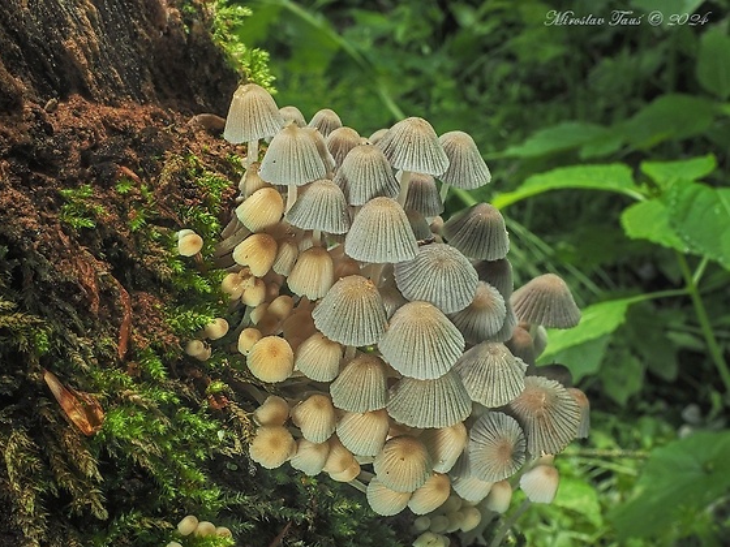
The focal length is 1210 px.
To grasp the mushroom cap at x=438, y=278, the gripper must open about 1.2 cm.
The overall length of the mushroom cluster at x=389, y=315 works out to 6.8 cm.
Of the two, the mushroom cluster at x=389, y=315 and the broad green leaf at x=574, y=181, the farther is the broad green leaf.
